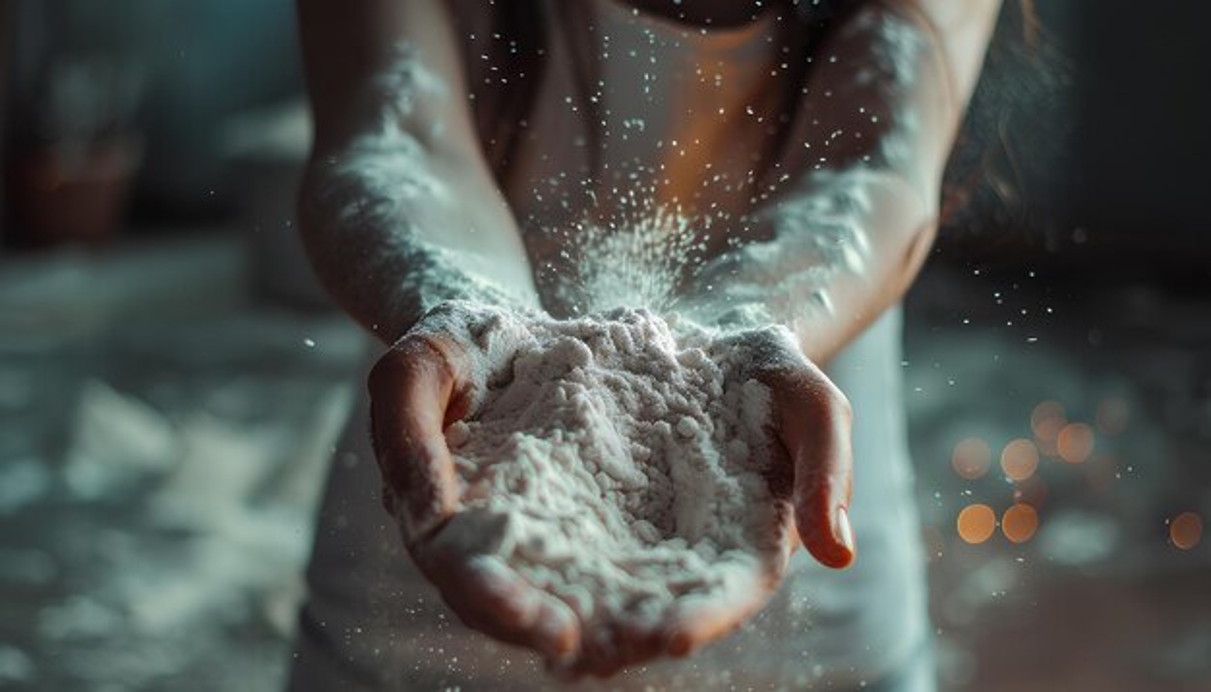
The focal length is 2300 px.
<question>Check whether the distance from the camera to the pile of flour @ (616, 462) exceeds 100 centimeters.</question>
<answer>No</answer>
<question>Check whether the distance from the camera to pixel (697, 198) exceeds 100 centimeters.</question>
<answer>No</answer>
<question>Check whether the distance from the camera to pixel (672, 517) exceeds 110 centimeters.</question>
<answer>No</answer>
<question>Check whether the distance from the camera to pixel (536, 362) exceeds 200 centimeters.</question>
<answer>No</answer>
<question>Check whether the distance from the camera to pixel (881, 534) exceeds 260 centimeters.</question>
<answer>No</answer>
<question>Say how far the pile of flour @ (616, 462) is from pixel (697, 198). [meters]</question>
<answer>0.098 meters</answer>
